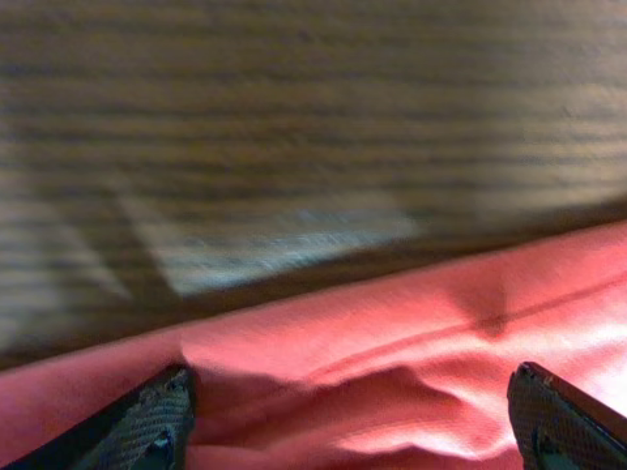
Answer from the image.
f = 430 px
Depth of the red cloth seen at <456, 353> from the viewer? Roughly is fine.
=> 11 centimetres.
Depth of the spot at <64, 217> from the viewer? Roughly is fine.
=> 9 centimetres.
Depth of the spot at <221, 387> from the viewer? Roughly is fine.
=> 10 centimetres.
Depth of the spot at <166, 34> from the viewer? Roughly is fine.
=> 8 centimetres.
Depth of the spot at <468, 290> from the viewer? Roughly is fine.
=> 11 centimetres.
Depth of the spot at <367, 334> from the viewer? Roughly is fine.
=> 11 centimetres.
